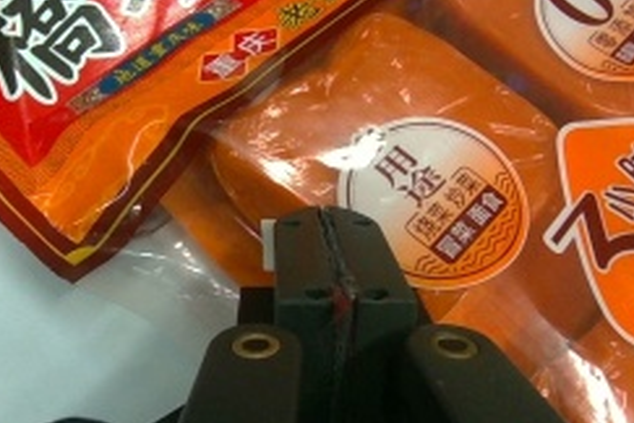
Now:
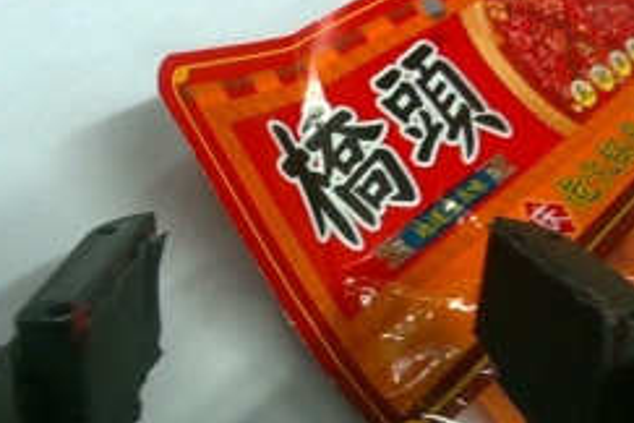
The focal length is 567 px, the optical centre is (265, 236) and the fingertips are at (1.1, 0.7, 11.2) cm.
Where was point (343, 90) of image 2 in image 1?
out of view
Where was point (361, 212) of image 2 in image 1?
[58, 68]
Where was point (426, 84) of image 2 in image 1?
out of view
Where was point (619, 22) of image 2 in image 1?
out of view
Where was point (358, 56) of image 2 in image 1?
out of view
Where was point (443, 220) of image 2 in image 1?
[147, 64]
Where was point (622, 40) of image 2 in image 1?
out of view
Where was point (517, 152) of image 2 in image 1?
out of view
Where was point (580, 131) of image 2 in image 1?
out of view
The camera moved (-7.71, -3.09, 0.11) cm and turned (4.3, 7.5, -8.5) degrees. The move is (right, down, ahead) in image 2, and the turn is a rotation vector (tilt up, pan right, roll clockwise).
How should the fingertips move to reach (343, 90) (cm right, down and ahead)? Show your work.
Match in image 1: out of view, so can't triangulate
Depth ≈ 12.9 cm
Right of the camera = (x - centre x) · depth / focal length = (343 - 265) · 12.9 / 567 = 1.8 cm
Down from the camera = (y - centre y) · depth / focal length = (90 - 236) · 12.9 / 567 = -3.3 cm
From the fingertips = (right, down, depth) - fingertips = (1.8, -3.3, 12.9) - (1.1, 0.7, 11.2) = (0.7, -4.0, 1.7) cm
Would the fingertips close on that exact spot? no
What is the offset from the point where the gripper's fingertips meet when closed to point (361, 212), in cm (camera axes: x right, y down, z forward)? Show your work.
Match in image 1: (58, 68)
Lens distortion: small
Without the rotation = (58, 68) rotated by (-4.3, -7.5, 8.5) degrees = (1, 70)
Disparity in x = 1 - 361 = -360 px
Pixels from centre = 1 - 265 = -264 px
Depth = (focal length · move right - pixels from centre · move ahead) / disparity = (567 · (-7.71) - (-264) · 0.11) / (-360) = (-4371.57 - (-29.04)) / (-360) = -4342.53 / (-360) = 12.1 cm
Right of the camera = (x - centre x) · depth / focal length = (361 - 265) · 12.1 / 567 = 2.0 cm
Down from the camera = (y - centre y) · depth / focal length = (212 - 236) · 12.1 / 567 = -0.5 cm
From the fingertips = (right, down, depth) - fingertips = (2.0, -0.5, 12.1) - (1.1, 0.7, 11.2) = (0.9, -1.2, 0.9) cm
Would the fingertips close on that exact spot? maybe
